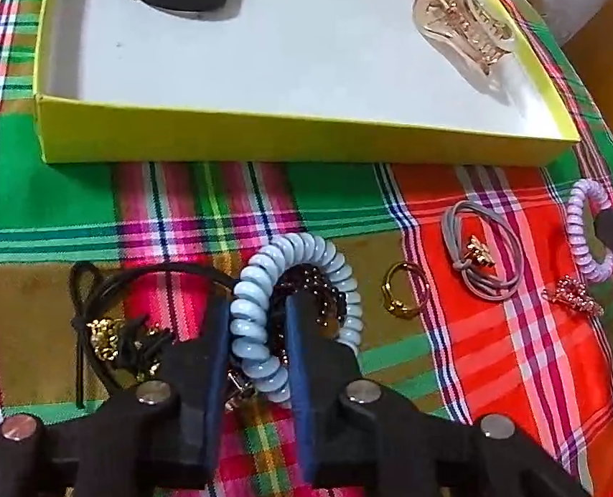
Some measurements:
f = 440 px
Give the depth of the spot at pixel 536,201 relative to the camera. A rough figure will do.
About 235 mm from the camera.
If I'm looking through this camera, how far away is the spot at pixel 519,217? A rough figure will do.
I'd estimate 221 mm.
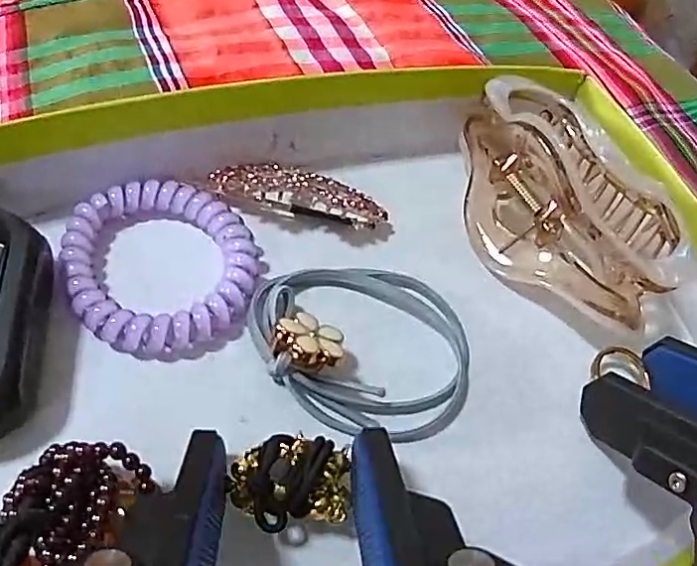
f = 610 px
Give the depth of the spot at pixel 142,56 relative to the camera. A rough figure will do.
About 195 mm from the camera.
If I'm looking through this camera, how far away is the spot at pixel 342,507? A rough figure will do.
I'd estimate 122 mm.
